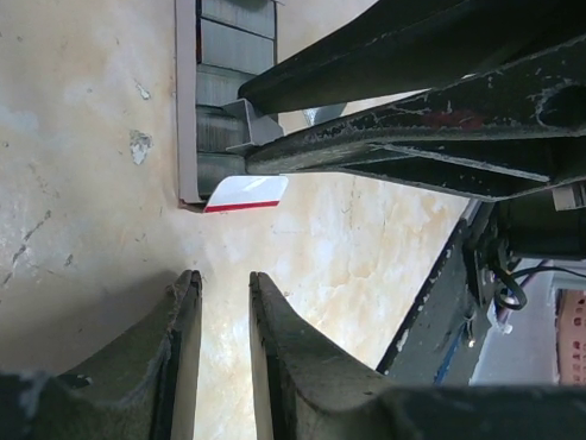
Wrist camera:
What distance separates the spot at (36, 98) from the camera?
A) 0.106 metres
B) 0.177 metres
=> A
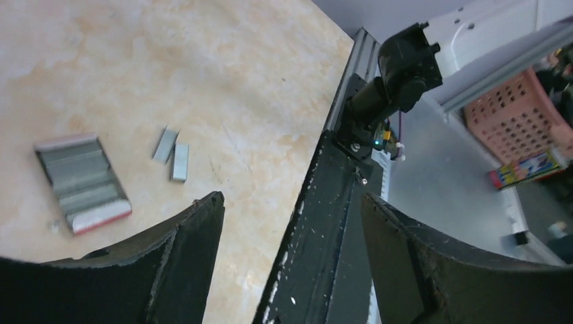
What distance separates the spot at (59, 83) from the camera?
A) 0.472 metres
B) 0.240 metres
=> B
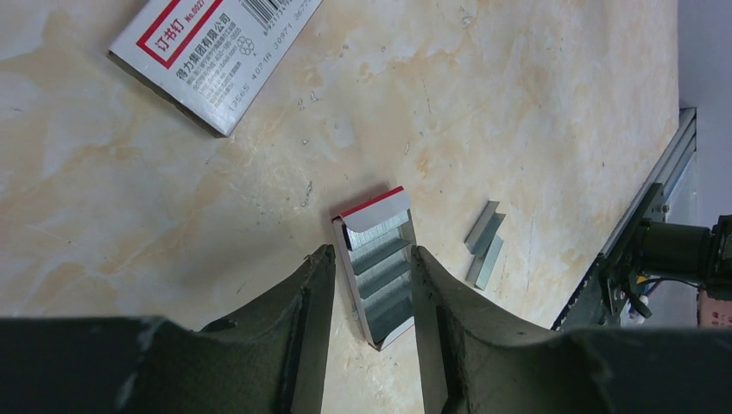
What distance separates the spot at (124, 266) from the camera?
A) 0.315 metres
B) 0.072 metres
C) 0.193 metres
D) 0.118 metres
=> D
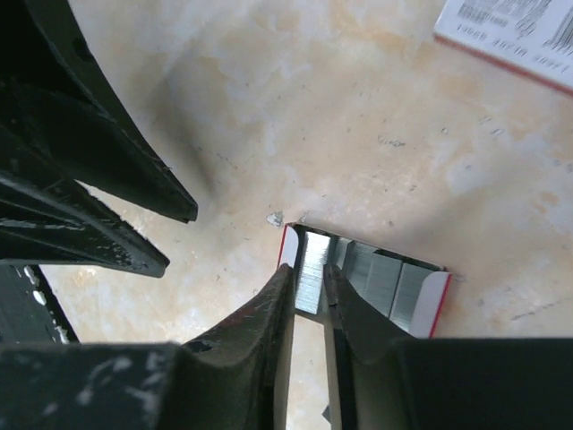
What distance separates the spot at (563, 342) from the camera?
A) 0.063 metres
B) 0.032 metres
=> B
